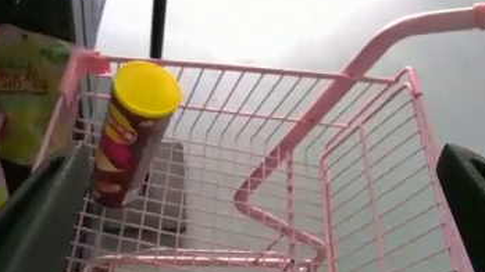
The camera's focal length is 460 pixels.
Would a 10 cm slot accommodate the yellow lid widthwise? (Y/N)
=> Y
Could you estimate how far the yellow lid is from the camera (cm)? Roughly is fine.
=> I'd estimate 46 cm.
